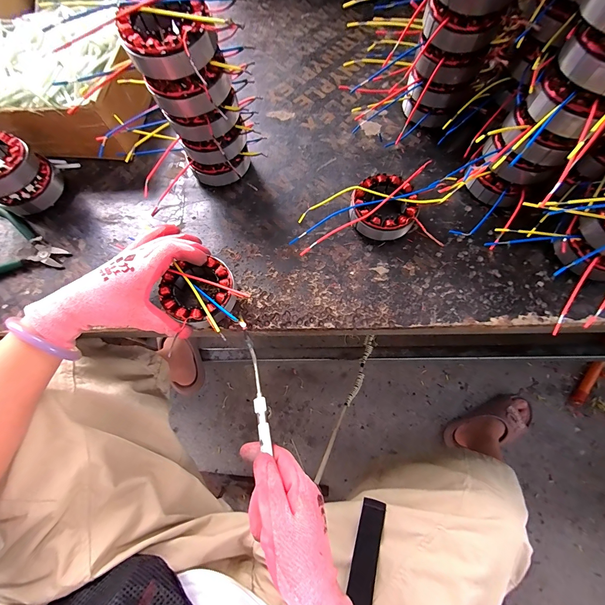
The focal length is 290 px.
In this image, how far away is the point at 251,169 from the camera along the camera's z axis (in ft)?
1.449

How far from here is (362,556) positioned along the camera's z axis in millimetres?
396

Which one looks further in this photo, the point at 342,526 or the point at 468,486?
the point at 468,486

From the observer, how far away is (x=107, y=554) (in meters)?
0.314

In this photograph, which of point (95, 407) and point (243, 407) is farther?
point (243, 407)

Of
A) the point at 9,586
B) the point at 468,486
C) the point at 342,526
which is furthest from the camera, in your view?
the point at 468,486

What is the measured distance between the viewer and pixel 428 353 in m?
0.738

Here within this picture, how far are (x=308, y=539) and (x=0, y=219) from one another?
1.869ft

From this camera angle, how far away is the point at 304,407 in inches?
33.87

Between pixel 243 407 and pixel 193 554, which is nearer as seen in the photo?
pixel 193 554

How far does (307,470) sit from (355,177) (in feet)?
2.438

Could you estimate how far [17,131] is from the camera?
398 mm

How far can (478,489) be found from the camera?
1.487ft

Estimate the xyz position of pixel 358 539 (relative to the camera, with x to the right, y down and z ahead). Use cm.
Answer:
(7.8, 32.9, 41.0)

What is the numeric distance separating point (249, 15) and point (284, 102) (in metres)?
0.242

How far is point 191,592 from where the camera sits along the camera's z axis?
32.0 cm

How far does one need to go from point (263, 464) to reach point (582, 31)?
47.2 cm

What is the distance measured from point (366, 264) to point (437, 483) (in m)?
0.417

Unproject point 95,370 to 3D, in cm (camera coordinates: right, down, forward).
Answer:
(-28.0, 9.2, 39.9)

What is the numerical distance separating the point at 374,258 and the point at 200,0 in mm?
312

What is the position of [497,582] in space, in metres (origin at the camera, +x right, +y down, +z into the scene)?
(0.243, 0.350, 0.368)

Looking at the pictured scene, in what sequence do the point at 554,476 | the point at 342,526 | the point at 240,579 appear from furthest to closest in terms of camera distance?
the point at 554,476 > the point at 342,526 > the point at 240,579

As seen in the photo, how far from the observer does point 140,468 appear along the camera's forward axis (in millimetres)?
360
